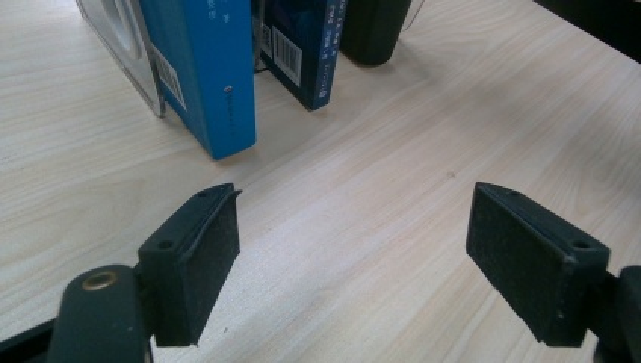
Input: Is the point at [464, 44] further back in the scene than the point at [21, 159]? Return a boolean.
Output: true
Input: Please determine how far apart the point at [369, 331] and the point at [464, 44] are.
Output: Estimated: 32 centimetres.
Input: How distant is the point at [248, 288] from the point at [21, 159]?
Output: Just about 14 centimetres.
